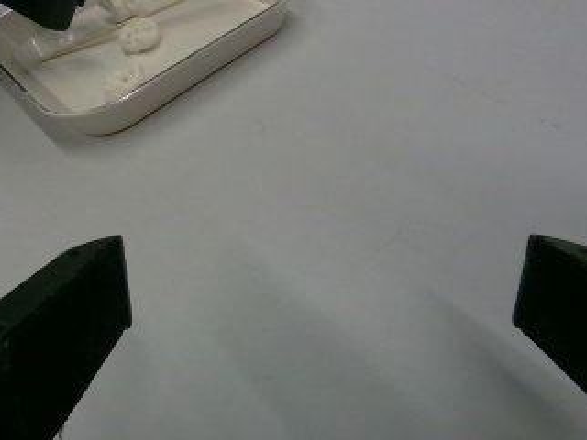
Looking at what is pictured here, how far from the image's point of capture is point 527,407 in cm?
10.0

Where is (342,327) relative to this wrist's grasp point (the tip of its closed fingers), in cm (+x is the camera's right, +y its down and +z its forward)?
(0.8, 2.5, 0.5)

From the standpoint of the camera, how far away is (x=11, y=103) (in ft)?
0.703

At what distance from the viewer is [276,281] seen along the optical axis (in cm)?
12.9

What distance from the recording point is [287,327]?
12.0cm

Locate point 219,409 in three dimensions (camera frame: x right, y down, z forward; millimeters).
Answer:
(-20, 52, 108)

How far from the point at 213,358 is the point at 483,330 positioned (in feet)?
0.253

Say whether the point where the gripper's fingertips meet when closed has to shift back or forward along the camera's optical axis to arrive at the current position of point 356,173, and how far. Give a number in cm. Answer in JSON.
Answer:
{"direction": "forward", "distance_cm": 4.1}

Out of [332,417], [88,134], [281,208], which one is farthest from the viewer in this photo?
[88,134]

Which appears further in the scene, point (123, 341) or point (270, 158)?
point (270, 158)

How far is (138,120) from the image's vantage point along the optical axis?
0.188 meters

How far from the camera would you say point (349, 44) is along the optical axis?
0.207 meters

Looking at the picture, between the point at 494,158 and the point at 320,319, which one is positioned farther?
the point at 494,158

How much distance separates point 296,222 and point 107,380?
77 mm

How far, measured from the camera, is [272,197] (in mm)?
151

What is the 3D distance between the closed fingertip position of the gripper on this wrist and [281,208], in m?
0.038

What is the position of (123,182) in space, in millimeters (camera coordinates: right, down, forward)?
(-72, -16, 166)

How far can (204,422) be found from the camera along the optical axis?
0.106m

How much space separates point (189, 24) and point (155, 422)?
21.6 centimetres

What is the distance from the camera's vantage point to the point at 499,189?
141 mm

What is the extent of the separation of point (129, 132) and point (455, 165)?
0.144m

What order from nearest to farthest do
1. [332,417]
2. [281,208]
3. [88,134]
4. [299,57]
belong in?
[332,417], [281,208], [88,134], [299,57]

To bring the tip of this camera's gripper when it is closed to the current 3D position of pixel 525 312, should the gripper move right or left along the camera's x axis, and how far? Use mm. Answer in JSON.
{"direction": "right", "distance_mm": 45}

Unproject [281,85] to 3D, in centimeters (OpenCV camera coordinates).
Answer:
(-0.6, -6.6, 19.3)

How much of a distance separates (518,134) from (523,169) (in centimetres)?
1.9

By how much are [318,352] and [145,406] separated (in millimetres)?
51
